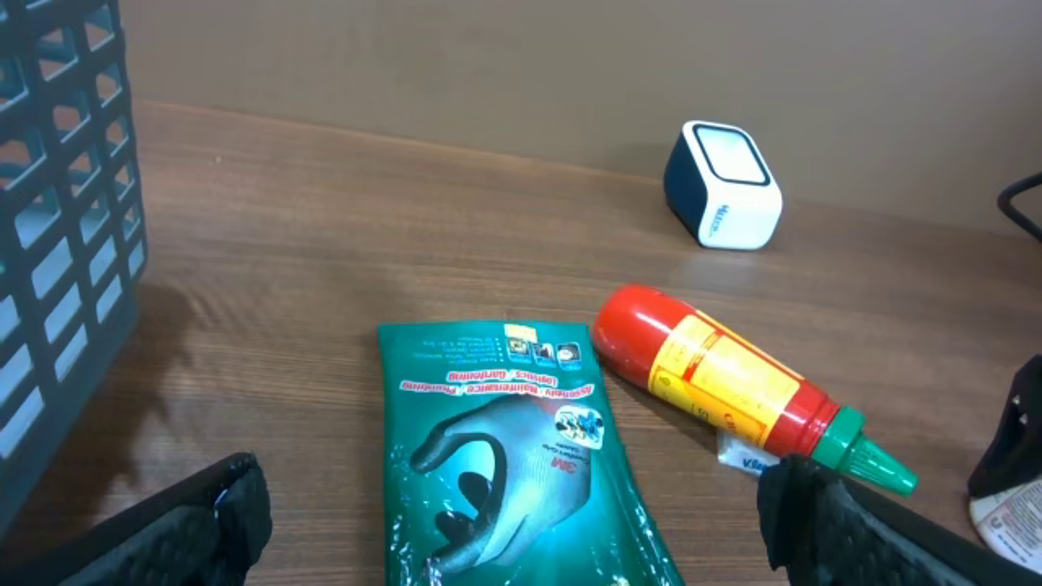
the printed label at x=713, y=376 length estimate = 7.2 cm
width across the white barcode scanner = 11.9 cm
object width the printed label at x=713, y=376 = 5.0 cm
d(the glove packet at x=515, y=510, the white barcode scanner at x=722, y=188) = 38.4 cm
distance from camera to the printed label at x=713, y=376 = 29.7 cm
